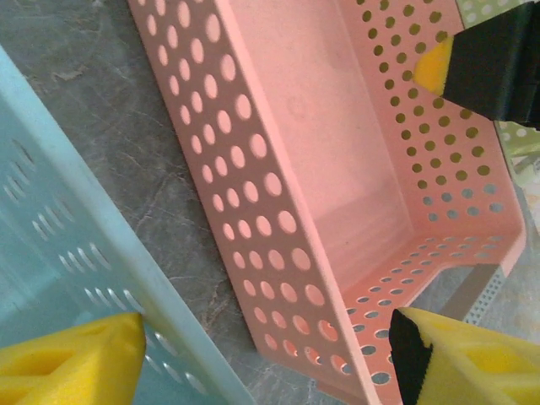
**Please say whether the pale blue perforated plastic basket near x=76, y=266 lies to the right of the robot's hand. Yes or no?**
no

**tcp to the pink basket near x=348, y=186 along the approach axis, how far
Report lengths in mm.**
166 mm along the approach axis.

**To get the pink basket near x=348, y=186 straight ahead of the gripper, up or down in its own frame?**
Shift down.

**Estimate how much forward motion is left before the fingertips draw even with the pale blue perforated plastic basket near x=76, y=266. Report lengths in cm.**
Roughly 1.8 cm ahead of the tips.

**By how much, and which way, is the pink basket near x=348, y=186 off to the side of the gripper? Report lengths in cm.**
Around 5.9 cm to the right.

